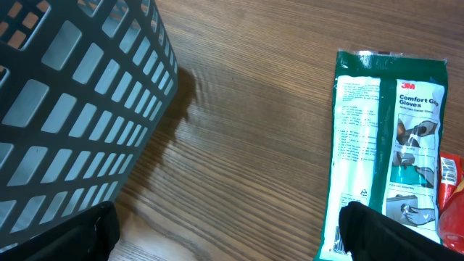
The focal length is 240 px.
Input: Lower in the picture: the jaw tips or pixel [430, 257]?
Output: pixel [430, 257]
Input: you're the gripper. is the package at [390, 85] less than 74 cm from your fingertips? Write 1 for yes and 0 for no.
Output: 1
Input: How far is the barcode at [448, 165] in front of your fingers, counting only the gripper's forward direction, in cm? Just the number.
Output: 16.6
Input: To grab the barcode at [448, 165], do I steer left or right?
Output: right
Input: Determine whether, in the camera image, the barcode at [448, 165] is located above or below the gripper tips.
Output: above
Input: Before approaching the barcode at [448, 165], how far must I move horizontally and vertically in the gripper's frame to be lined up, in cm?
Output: 26.2 right, then 9.0 down
